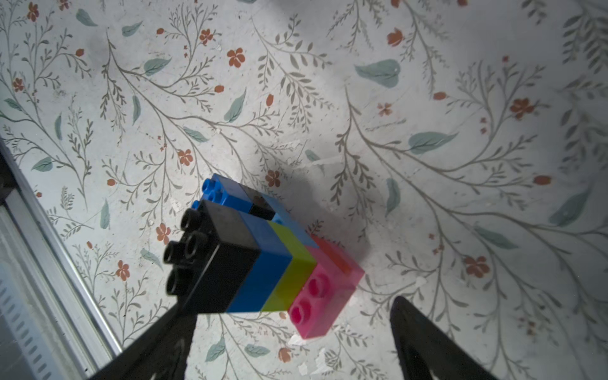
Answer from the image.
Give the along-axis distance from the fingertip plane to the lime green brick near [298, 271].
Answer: 0.013 metres
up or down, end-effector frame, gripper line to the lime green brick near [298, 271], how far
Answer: up 0.006 metres
